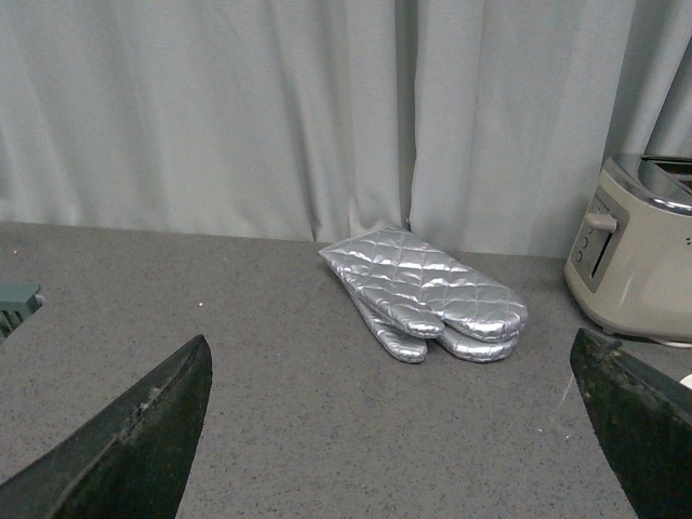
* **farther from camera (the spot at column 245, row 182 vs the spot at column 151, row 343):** the spot at column 245, row 182
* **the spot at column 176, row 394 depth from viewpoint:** 80 millimeters
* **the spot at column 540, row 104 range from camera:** 562 millimeters
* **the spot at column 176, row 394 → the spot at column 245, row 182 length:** 619 millimeters
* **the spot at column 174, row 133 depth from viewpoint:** 635 millimeters
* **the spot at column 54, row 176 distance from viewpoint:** 685 millimeters
